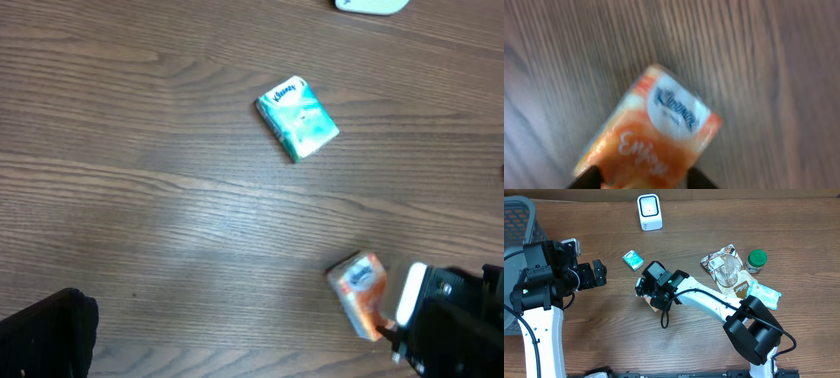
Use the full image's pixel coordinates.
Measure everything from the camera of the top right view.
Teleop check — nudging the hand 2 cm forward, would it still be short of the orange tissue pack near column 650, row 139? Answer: No.
